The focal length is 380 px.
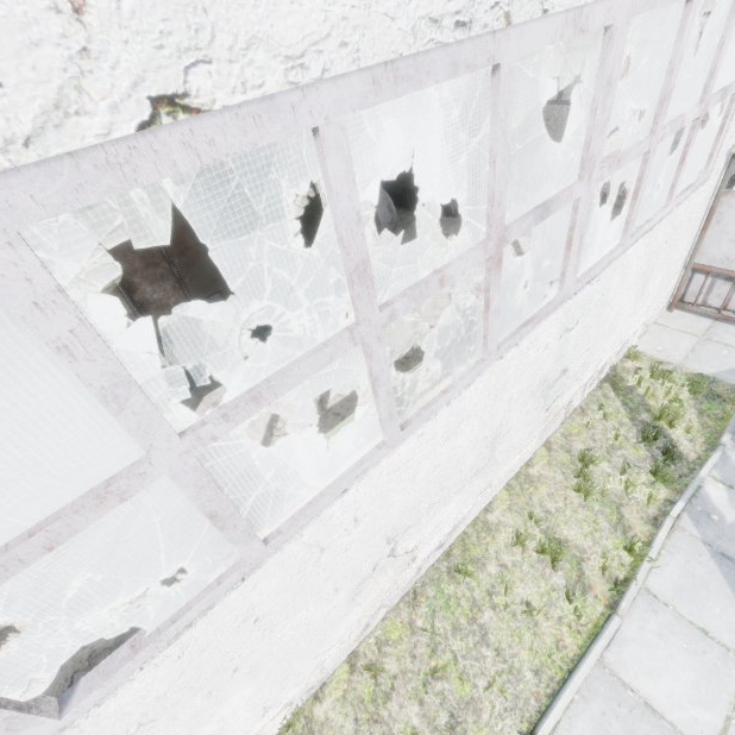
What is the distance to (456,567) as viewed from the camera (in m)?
4.77

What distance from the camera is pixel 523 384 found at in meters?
4.41

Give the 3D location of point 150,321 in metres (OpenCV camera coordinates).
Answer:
(-4.39, -0.93, 7.64)

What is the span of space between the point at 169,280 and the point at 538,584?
7.97 metres

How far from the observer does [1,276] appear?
1171 millimetres

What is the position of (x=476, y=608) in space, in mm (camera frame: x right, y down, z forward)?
(1289, 2853, 4567)

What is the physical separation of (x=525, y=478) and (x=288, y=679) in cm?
390

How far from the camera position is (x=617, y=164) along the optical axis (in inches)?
144

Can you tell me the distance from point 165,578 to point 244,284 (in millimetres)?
5841

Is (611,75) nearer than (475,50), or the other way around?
(475,50)

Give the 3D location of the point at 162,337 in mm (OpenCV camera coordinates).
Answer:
(-4304, -642, 7926)

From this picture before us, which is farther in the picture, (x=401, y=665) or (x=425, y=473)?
(x=401, y=665)

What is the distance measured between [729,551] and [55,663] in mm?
8346

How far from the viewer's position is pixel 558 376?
511 cm

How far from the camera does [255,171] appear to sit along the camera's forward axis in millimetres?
12874

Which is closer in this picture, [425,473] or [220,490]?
[220,490]

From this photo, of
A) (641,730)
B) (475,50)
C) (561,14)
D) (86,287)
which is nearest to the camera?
(475,50)

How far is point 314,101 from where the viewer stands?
61.4 inches

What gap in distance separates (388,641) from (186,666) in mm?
2677

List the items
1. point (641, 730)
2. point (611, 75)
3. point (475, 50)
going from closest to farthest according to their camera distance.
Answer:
point (475, 50) < point (611, 75) < point (641, 730)

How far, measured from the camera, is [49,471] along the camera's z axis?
7.26 meters

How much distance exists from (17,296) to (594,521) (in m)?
5.99

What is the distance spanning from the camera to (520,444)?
5.29 m
